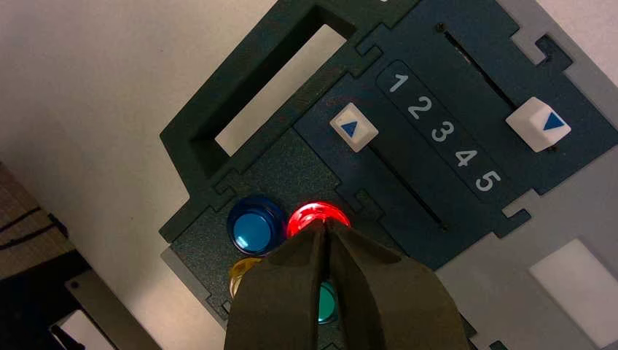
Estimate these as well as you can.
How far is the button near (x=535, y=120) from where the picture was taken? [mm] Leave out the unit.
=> 119
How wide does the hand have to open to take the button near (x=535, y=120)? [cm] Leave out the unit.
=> 1.9
